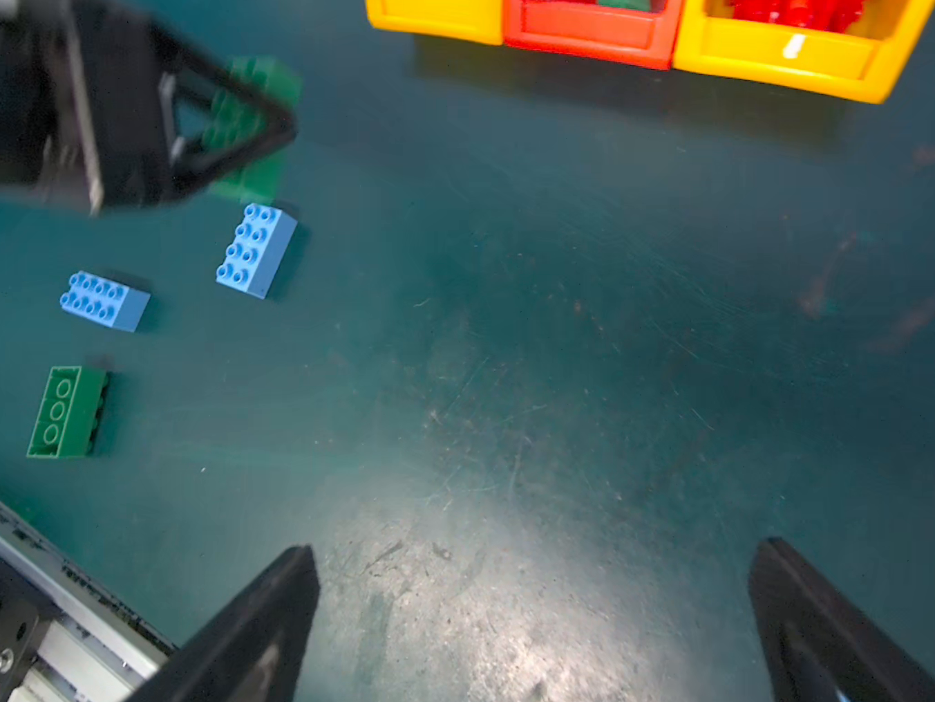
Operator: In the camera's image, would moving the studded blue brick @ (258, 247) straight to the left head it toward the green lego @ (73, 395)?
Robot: Yes
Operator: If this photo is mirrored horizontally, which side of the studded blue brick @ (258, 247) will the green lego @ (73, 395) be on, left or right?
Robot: Right
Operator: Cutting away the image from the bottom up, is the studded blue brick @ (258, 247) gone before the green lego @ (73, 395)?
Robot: No
